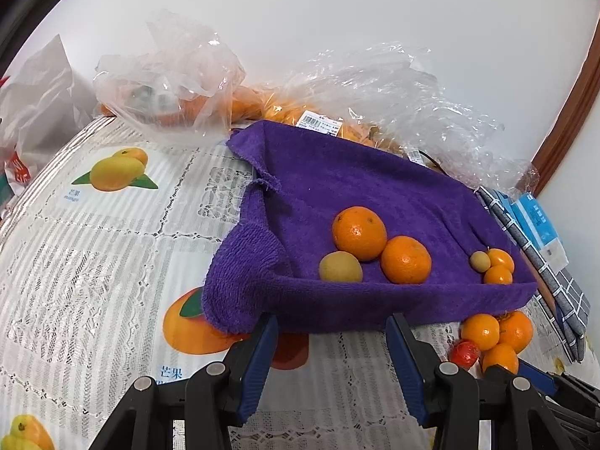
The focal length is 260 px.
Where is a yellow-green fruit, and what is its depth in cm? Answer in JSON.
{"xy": [340, 267], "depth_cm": 15.5}
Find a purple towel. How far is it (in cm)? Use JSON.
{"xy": [378, 188], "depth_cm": 30.0}
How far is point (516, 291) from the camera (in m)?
0.215
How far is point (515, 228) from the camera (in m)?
0.316
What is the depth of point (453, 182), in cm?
36.0
